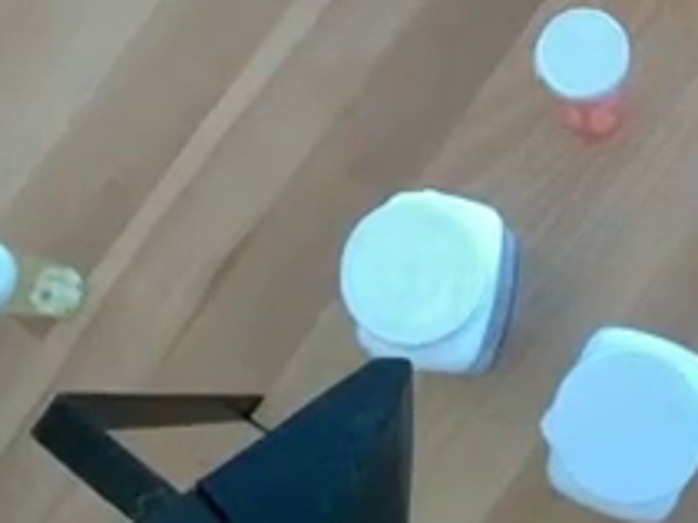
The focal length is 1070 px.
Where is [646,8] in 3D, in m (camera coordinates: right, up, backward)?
(0.103, 0.088, -0.360)

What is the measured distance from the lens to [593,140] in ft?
1.176

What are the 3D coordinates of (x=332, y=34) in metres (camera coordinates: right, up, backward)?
(-0.005, 0.092, -0.437)

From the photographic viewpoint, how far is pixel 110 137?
17.98 inches

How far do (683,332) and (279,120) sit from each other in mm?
185

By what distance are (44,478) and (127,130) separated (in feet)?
0.470

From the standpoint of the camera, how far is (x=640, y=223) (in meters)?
0.351

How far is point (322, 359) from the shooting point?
1.228 ft

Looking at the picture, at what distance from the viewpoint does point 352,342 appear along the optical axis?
37.1cm

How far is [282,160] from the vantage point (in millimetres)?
436

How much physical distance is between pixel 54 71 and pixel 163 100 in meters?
0.052

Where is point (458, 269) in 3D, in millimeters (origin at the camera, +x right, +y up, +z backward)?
(29, -2, -281)

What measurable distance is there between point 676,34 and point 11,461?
306 mm

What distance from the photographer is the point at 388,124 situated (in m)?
0.426

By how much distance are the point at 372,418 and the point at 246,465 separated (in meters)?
0.014

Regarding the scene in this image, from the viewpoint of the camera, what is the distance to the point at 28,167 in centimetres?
46.5

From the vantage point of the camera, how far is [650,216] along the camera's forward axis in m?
0.351
